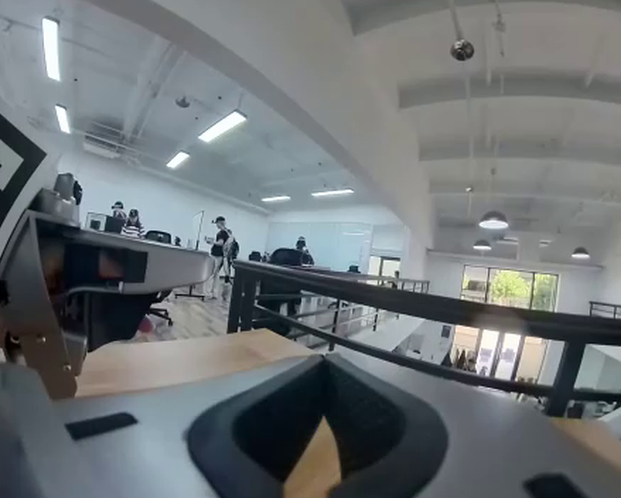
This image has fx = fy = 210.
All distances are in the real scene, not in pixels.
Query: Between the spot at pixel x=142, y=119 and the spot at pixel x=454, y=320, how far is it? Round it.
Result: 5.8 metres.
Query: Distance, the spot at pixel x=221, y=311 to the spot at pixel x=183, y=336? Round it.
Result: 1.2 metres.
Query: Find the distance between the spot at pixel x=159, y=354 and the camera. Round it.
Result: 0.5 metres.
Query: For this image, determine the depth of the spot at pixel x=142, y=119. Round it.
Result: 3.5 metres.
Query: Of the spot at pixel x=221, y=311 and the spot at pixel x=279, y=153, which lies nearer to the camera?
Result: The spot at pixel x=221, y=311.
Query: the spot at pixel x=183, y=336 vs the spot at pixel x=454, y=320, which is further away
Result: The spot at pixel x=183, y=336.
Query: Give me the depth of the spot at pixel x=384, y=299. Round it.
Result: 0.7 metres.
